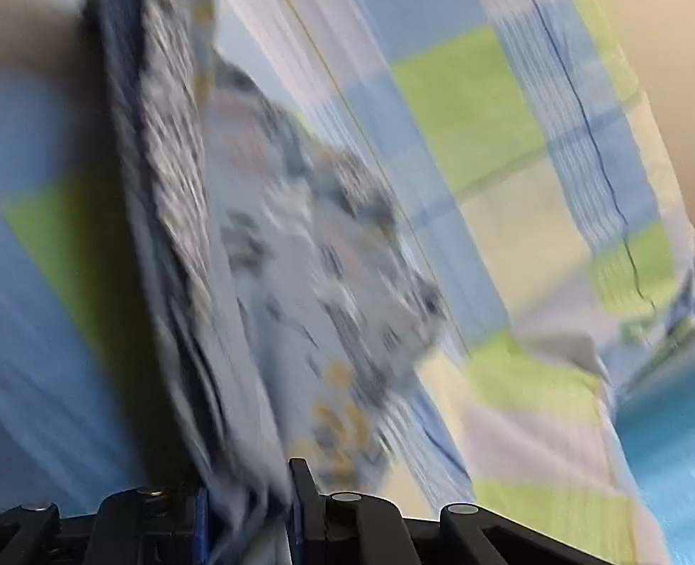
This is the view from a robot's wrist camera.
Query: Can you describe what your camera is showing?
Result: A black gripper is holding a grey-blue patterned cloth, possibly a garment, above checked fabric in blue, green, cream and white.
Query: Give the depth of the garment located at (262,270) relative to the camera. Reply in plain English.
Result: The garment located at (262,270) is at a depth of 20.9 centimeters.
Query: How far from the camera would you say the point at (73,325) is? Reply in plain English.
Result: The point at (73,325) appears at a camera distance of 13.9 centimeters.
Query: From the garment located at (262,270), how far is the point at (73,325)? Reply in plain English.
Result: Between the garment located at (262,270) and the point at (73,325), the distance is 8.5 centimeters.
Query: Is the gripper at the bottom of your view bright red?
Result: No, it's black.
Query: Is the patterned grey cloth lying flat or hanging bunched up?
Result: It is bunched up and hanging in folds.
